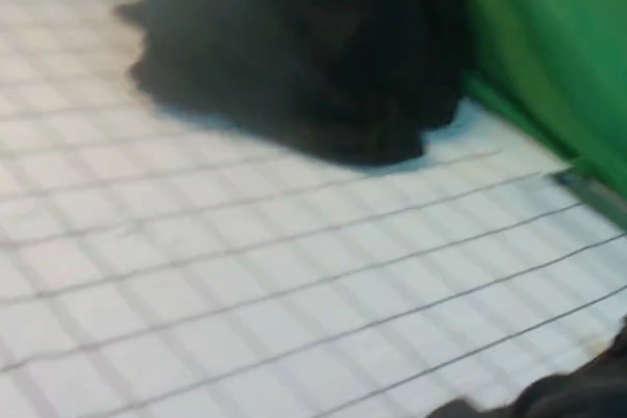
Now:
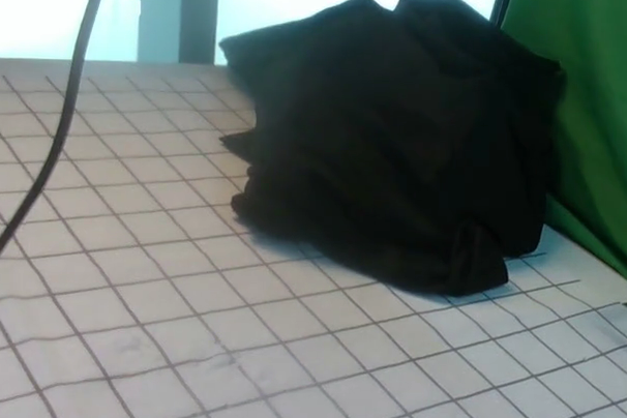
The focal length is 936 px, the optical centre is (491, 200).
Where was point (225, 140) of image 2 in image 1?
[116, 10]
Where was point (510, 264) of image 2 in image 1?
[428, 135]
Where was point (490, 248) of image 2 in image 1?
[407, 120]
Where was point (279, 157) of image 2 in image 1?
[176, 27]
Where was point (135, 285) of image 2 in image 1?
[29, 155]
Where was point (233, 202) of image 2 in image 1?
[129, 72]
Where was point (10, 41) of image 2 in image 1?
out of view
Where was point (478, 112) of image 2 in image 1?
out of view
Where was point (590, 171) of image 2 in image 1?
[506, 45]
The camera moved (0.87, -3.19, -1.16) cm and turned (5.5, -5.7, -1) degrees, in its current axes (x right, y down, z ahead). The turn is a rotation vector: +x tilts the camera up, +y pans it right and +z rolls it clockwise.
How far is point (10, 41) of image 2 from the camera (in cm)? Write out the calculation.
In image 1: out of view, so can't triangulate
Estimated depth: about 97.6 cm
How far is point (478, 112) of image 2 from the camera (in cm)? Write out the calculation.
In image 1: out of view, so can't triangulate
Estimated depth: about 79.3 cm
